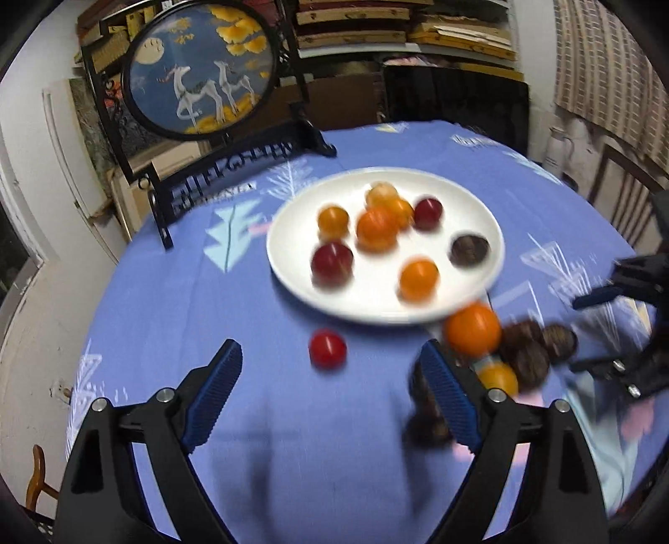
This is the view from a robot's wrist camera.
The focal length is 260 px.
Input: What's the depth of the red plum located at column 327, row 348 in this frame, in m? Tell me briefly. (Use "skip" if it's out of view.)
Output: 0.182 m, roughly.
Input: Find the framed deer screen. Give the pixel, then the depth in m. (Use "skip" if it's out of view.)
Output: column 201, row 71, 0.300 m
Input: Point to a blue cloth, then give the depth in m. (Use "skip" if it's out of view.)
Output: column 293, row 419, 0.167 m
Input: Order the surface at column 490, row 299 and the surface at column 206, row 305 by distance to the camera: which is closest? Tell me briefly.
Output: That's the surface at column 490, row 299.
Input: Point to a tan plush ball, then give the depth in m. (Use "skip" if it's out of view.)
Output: skip
Input: At which pixel can you see the white plate, and how far away, in m? (Use "skip" if it's out of view.)
Output: column 289, row 268, 0.248 m
